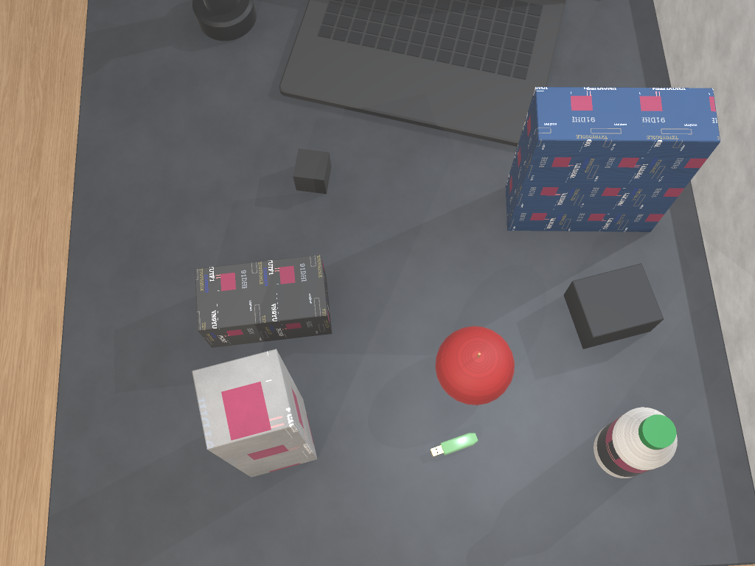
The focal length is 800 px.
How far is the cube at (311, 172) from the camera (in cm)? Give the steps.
Real span ≈ 4.8 cm
Edge pixels: (309, 191), (314, 150)
Apparent span = √((314 - 309)² + (191 - 150)²) = 41 px
Depth = focal length · real span / apparent span = 800 · 4.8 / 41 = 93.7 cm
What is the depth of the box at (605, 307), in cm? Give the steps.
Real span ≈ 8.7 cm
Edge pixels: (571, 316), (653, 295)
Apparent span = √((653 - 571)² + (316 - 295)²) = 85 px
Depth = focal length · real span / apparent span = 800 · 8.7 / 85 = 81.9 cm
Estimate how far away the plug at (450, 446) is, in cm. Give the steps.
Real span ≈ 4.9 cm
Edge pixels: (432, 453), (476, 437)
Apparent span = √((476 - 432)² + (453 - 437)²) = 47 px
Depth = focal length · real span / apparent span = 800 · 4.9 / 47 = 83.4 cm
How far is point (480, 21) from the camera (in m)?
1.006
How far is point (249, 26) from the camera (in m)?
1.012
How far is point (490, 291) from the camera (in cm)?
90.0
